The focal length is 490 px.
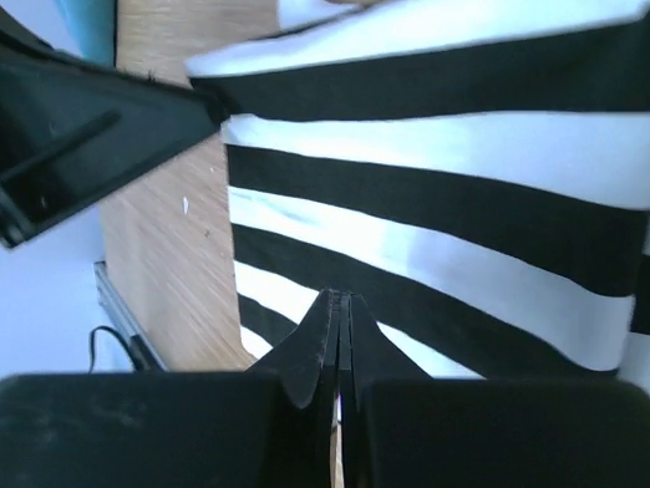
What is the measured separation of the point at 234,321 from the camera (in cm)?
37.5

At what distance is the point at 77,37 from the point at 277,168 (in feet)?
1.16

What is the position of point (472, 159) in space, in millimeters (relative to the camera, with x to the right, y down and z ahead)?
(44, -25, 144)

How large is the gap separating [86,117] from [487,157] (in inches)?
5.75

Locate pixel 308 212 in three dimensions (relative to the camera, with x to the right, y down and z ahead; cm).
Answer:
(-0.7, -1.4, 22.2)

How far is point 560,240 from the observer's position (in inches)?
4.90

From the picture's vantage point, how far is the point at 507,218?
0.449 feet

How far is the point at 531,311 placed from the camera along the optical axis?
13.5cm

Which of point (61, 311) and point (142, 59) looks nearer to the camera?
point (142, 59)

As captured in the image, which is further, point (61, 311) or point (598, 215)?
point (61, 311)

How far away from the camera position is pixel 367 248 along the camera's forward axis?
0.19 m

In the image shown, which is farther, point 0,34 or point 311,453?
point 0,34

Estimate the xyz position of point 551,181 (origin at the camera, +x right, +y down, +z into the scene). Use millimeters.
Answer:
(59, -16, 124)

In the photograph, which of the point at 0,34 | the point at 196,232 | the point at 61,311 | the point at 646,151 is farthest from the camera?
the point at 61,311

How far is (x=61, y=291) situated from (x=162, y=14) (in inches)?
22.25

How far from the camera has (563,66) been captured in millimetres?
116

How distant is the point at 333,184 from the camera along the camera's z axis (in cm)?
20.4

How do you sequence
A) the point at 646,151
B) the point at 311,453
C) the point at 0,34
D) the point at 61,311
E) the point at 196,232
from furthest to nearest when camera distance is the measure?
the point at 61,311
the point at 196,232
the point at 0,34
the point at 646,151
the point at 311,453

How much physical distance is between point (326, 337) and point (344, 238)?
10.6 centimetres

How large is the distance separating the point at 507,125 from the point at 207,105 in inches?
4.46

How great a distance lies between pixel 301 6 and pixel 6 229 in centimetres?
14.8

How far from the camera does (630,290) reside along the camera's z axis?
0.378 ft

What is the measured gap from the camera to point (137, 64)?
444 millimetres
